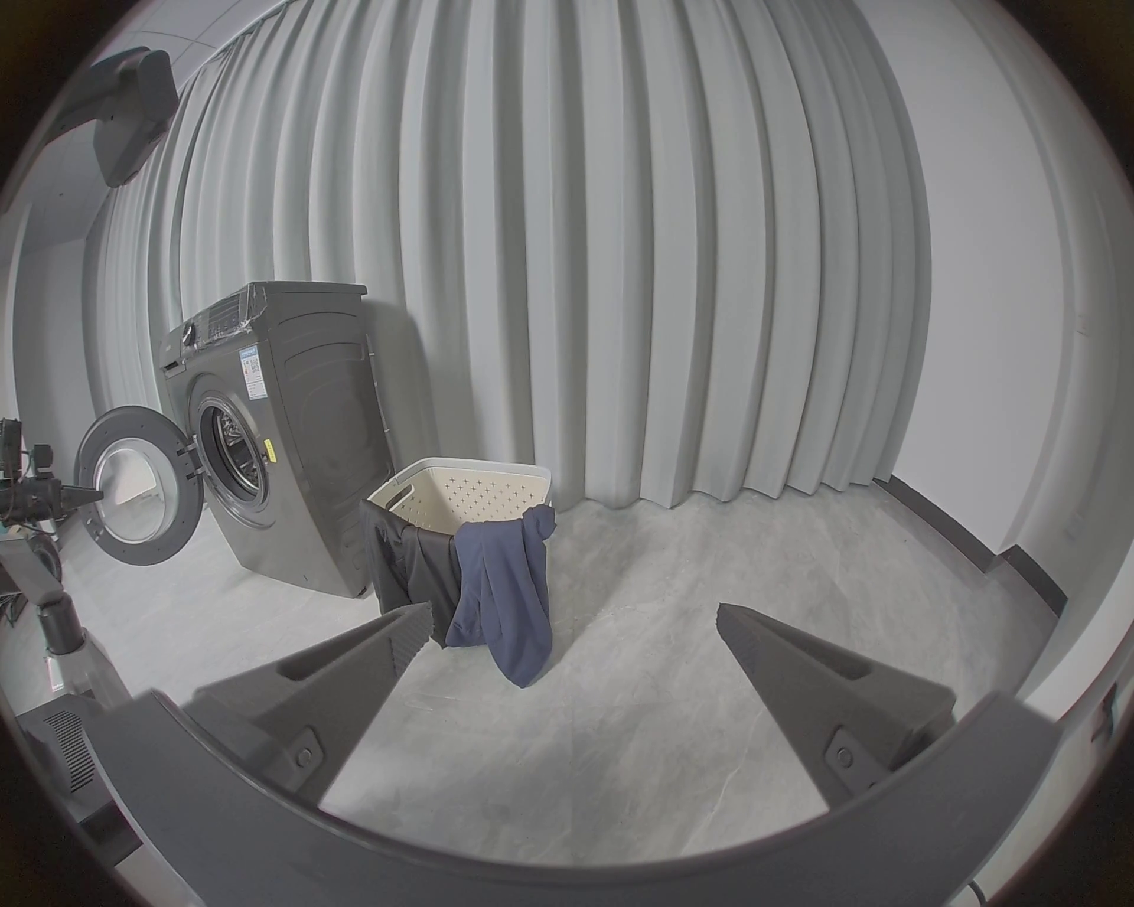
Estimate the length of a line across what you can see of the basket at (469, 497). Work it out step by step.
Real span ~ 40.9 cm
Edge pixels: (375, 491), (547, 502)
Span in pixels = sqrt((547 - 375)**2 + (502 - 491)**2) = 172 px
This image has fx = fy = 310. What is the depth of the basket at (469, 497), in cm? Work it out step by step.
Distance = focal length * real span / span in pixels = 310 * 40.9 / 172 = 73.7 cm
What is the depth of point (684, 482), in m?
1.12
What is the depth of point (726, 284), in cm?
85.3
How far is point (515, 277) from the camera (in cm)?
84.0
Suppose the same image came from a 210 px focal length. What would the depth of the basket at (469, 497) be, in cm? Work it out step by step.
Distance = focal length * real span / span in pixels = 210 * 40.9 / 172 = 49.9 cm
